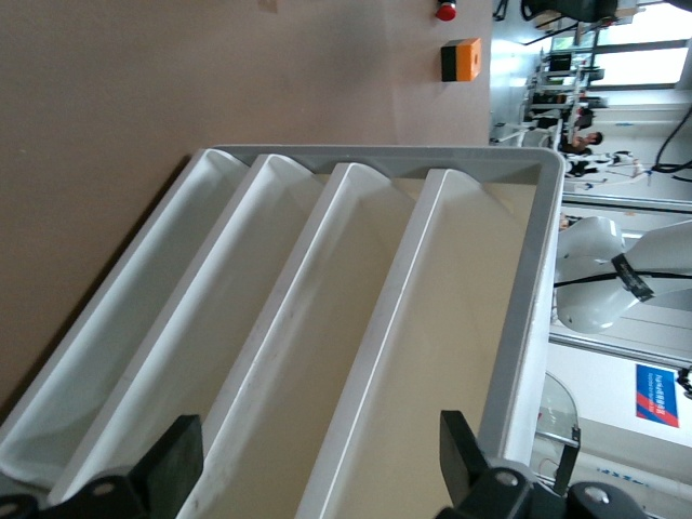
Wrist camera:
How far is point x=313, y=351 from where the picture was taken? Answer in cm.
Its depth is about 24.9 cm.
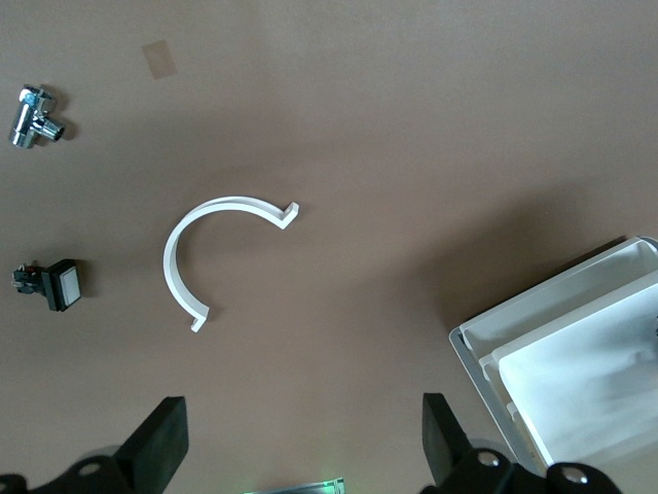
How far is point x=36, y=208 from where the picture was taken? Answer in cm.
Its depth is about 41.6 cm.
